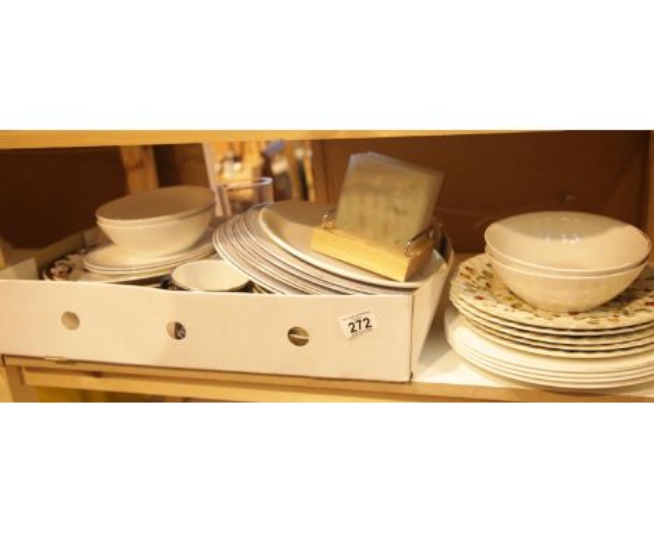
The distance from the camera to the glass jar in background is 1077 millimeters.
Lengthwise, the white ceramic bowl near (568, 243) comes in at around 173 millimeters.
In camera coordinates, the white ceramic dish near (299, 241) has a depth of 840 millimeters.
